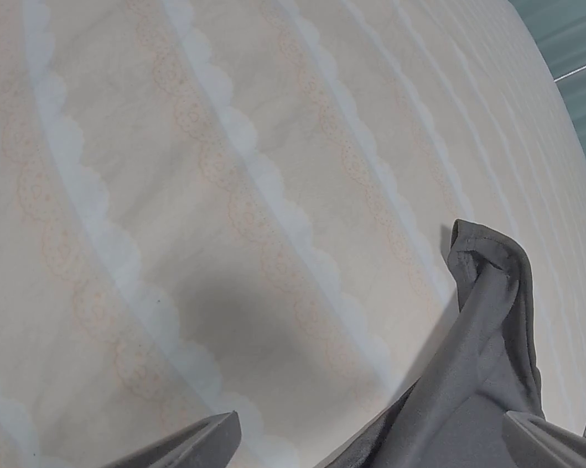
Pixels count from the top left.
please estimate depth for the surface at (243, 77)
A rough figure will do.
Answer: Approximately 158 mm
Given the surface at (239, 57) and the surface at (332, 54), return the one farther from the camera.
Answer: The surface at (332, 54)
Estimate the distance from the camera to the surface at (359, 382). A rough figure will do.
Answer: Approximately 141 mm
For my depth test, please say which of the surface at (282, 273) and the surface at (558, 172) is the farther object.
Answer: The surface at (558, 172)
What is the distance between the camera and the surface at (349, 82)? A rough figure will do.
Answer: Approximately 191 mm
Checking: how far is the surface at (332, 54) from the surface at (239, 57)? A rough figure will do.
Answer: Approximately 70 mm
